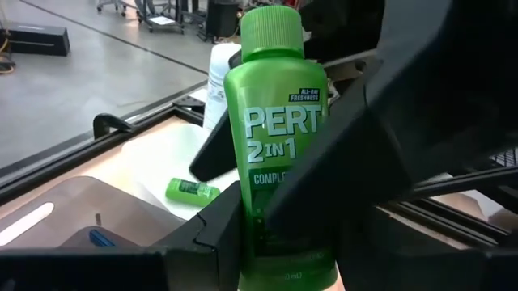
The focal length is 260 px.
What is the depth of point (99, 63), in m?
2.755
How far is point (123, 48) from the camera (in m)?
3.235
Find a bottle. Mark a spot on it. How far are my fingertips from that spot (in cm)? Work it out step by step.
Where the fingertips would meet: at (285, 193), depth ≈ 11.0 cm
Bottle: at (223, 51), depth ≈ 40.9 cm
Ahead = object depth − fingertip depth = 40.9 − 11.0 = 29.9 cm
Right of the fingertips ≈ -6.9 cm
Down from the fingertips ≈ -17.0 cm
Distance = √(ahead² + right² + down²) = √(29.9² + (-6.9)² + (-17.0)²) = 35.1 cm
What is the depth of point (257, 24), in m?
0.085
